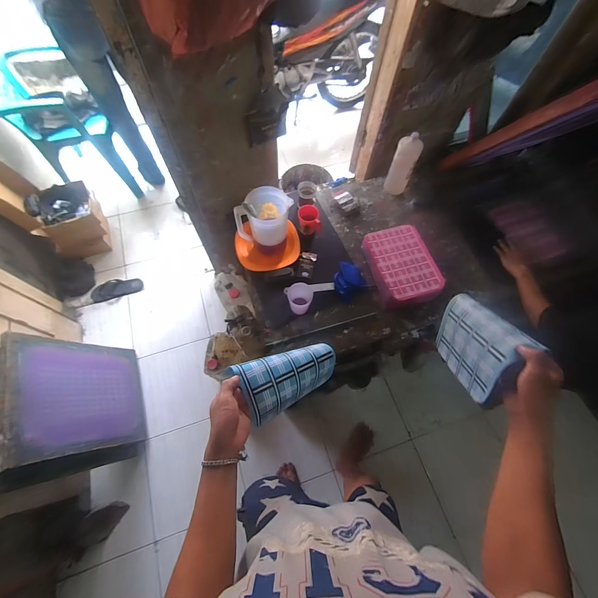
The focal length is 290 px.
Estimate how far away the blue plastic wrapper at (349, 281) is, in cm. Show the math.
Edges: (347, 262), (347, 301)
Physical span ≈ 13.9 cm
Span in the image = 301 - 262 = 39 px
Depth = focal length * physical span / span in the image = 290 * 13.9 / 39 = 103.4 cm
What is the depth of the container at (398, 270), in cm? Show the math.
Edges: (389, 227), (419, 303)
Physical span ≈ 29.3 cm
Span in the image = sqrt((419 - 389)^2 + (303 - 227)^2) = 82 px
Depth = focal length * physical span / span in the image = 290 * 29.3 / 82 = 103.6 cm
